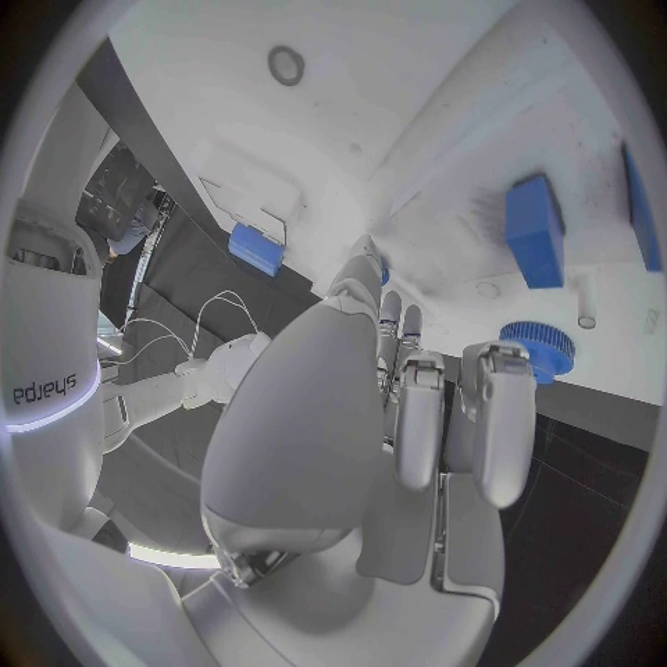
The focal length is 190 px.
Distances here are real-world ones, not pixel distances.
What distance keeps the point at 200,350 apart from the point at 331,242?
1241mm

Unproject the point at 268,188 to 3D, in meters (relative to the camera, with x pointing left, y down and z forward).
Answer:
(0.041, -0.070, 0.096)

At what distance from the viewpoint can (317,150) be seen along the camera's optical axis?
69mm

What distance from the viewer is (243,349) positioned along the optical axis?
1.131ft

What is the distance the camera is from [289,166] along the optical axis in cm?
8.5

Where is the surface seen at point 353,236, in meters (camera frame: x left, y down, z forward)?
(-0.011, -0.054, 0.124)

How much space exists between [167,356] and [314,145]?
1382 mm

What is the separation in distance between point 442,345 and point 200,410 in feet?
4.49

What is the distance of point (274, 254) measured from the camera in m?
0.19

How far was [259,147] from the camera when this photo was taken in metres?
0.08

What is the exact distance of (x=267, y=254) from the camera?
0.19 meters

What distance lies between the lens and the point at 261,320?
108.9cm

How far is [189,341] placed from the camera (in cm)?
95.6

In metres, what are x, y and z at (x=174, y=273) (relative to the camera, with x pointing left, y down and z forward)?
(1.055, -0.319, 0.927)

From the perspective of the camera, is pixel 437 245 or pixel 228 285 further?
pixel 228 285

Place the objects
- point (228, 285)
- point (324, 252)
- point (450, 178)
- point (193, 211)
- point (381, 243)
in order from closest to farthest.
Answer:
point (450, 178), point (381, 243), point (324, 252), point (193, 211), point (228, 285)

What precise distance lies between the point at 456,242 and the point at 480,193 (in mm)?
26

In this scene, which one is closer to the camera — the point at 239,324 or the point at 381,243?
the point at 381,243

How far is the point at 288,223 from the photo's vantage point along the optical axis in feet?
0.35

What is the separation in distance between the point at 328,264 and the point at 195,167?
14.9cm

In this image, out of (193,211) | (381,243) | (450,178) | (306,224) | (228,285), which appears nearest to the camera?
(450,178)

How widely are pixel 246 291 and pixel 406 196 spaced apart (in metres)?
1.16

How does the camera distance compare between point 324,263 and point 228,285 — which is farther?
point 228,285
